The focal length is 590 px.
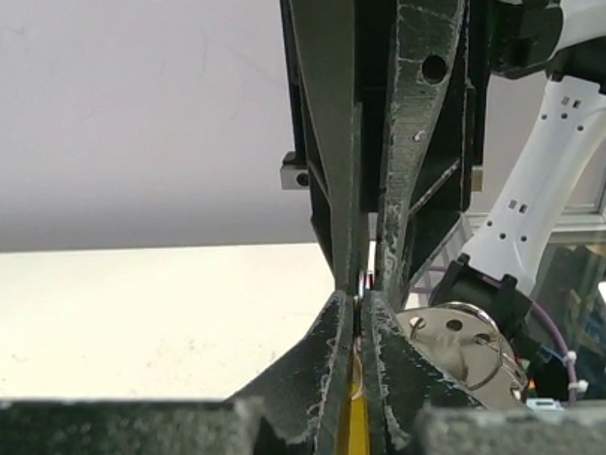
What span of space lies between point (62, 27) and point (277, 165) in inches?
11.66

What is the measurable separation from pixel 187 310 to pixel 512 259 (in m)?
0.393

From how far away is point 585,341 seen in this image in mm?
624

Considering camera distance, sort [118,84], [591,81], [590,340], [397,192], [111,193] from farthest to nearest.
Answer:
[111,193] → [118,84] → [590,340] → [591,81] → [397,192]

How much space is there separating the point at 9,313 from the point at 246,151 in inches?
13.60

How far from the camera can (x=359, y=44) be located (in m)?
0.174

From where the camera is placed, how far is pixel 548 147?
1.623 feet

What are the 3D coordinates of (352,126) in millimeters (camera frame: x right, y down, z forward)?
(15, -29, 171)

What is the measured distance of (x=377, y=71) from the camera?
0.178 m

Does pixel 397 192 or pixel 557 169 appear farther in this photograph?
pixel 557 169

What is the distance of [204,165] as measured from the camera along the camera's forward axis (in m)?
0.795

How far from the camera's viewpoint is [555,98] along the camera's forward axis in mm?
495

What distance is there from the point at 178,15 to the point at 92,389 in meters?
0.418

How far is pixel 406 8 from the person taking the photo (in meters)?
0.164

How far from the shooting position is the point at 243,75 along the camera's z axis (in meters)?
0.715

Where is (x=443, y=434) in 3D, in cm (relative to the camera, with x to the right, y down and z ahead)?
(0.8, 1.2, 3.2)

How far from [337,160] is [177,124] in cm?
62.5

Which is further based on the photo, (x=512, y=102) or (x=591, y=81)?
(x=512, y=102)

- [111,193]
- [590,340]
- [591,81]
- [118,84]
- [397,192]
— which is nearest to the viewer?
[397,192]

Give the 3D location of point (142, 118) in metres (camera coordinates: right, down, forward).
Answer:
(-0.200, -0.136, 0.760)

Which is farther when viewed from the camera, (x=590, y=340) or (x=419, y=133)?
(x=590, y=340)

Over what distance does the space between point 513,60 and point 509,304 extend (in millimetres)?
250

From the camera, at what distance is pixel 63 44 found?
2.325 ft
